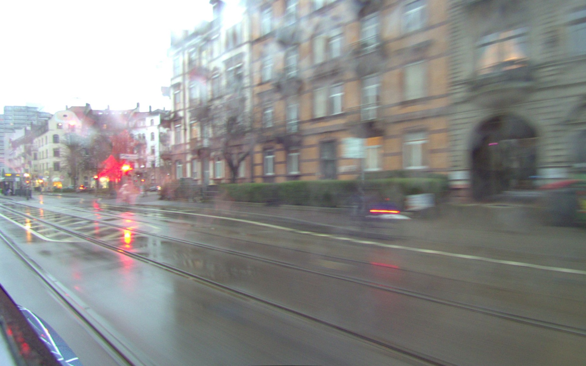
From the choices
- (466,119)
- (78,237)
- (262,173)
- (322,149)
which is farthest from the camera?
(262,173)

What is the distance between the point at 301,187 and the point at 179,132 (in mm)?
23101

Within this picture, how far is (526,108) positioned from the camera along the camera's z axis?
1306cm

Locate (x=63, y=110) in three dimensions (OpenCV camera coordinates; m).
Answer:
(-57.35, -17.58, 77.47)

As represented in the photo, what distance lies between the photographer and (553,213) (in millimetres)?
8661

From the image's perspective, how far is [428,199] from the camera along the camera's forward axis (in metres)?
12.5

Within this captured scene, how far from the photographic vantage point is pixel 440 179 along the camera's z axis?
13601mm

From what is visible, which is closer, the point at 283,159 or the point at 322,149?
the point at 322,149

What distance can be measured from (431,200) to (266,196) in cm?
840

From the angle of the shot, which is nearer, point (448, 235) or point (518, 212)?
point (448, 235)

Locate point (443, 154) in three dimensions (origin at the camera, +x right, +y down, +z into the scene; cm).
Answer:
(781, -135, 1538)

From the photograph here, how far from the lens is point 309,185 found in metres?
14.1

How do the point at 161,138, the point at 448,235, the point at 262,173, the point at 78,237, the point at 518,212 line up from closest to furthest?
the point at 448,235 < the point at 78,237 < the point at 518,212 < the point at 262,173 < the point at 161,138

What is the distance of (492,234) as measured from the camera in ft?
24.3

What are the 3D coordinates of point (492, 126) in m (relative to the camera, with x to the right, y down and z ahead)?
(13.03, -3.45, 19.41)

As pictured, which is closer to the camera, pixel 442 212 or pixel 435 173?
pixel 442 212

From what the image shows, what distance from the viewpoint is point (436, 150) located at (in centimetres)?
1562

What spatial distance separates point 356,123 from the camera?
60.1 ft

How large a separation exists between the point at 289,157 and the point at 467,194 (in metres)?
12.0

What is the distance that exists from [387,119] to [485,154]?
8.23 m

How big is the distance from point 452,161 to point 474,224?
7.18m

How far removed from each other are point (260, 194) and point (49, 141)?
84.2 m

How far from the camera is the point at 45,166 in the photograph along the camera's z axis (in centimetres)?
7889
